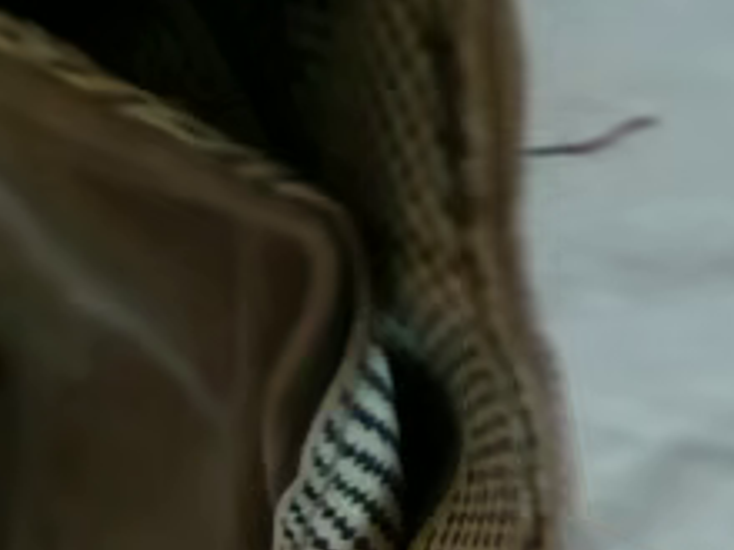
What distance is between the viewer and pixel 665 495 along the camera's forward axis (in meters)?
0.297

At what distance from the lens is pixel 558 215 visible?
0.870 ft

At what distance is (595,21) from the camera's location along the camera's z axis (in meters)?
0.249

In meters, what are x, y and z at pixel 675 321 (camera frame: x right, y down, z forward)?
(0.079, 0.012, 0.278)

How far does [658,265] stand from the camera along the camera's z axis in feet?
0.893

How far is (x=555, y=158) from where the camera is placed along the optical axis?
260mm

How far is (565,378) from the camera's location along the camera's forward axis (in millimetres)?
282

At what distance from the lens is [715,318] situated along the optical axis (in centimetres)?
27.9

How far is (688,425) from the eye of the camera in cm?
28.9

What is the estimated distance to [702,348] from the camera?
282mm
